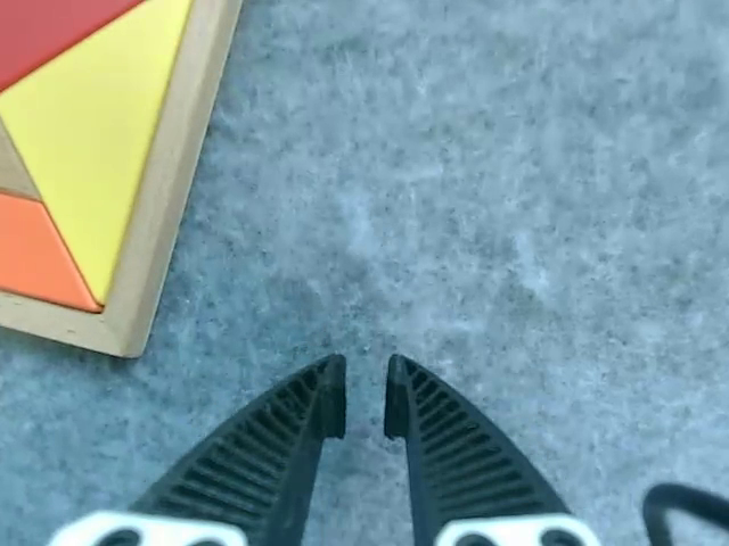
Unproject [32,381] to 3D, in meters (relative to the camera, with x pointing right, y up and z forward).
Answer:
(-0.095, -0.030, 0.142)

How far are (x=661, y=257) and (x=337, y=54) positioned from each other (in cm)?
10.4

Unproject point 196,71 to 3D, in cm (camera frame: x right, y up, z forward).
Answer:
(-5.0, 5.6, 14.2)

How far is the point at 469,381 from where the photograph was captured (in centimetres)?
13.3

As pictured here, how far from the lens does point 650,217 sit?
13.4 centimetres

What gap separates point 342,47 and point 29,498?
151 mm

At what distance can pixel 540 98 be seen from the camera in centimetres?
14.0

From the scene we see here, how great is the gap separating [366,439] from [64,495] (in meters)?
0.082

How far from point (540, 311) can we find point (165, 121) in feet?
0.372

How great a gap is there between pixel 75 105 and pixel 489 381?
0.135 m

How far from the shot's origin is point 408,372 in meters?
0.117

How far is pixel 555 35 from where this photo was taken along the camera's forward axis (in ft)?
0.467

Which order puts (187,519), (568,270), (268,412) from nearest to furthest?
(187,519), (268,412), (568,270)

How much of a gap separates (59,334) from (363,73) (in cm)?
10.8

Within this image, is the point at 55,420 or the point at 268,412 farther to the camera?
the point at 55,420

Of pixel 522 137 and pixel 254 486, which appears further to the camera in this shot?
pixel 522 137

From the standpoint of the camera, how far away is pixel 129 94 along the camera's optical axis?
0.142 metres

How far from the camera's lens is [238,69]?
0.150 metres

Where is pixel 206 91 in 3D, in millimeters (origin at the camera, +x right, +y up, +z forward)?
(-48, 51, 144)

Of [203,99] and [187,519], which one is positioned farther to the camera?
[203,99]

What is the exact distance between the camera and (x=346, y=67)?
0.146 m

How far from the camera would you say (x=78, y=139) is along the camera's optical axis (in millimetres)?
141

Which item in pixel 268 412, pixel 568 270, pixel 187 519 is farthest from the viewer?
pixel 568 270
